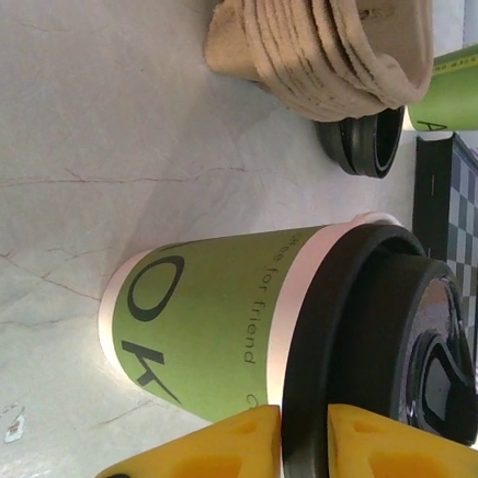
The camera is 16.3 cm above the table.
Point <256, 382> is 9.5 cm above the table.
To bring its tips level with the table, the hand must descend 11.4 cm.
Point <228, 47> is 2.3 cm above the table.
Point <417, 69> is 8.9 cm above the table.
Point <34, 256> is 0.0 cm above the table.
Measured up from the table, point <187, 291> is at 5.7 cm.
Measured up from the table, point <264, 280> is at 9.0 cm.
